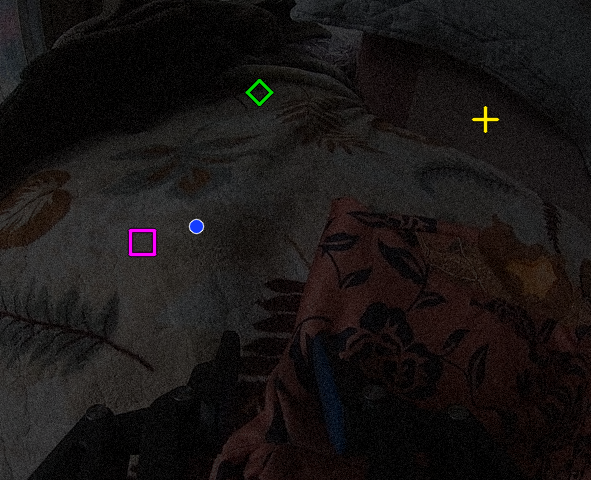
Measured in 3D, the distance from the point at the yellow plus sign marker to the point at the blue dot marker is 48.1 cm.
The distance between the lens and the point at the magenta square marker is 16.6 cm.
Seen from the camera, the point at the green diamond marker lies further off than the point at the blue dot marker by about 20.3 cm.
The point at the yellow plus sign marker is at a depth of 38.1 cm.
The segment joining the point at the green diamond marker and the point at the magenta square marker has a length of 30.0 cm.
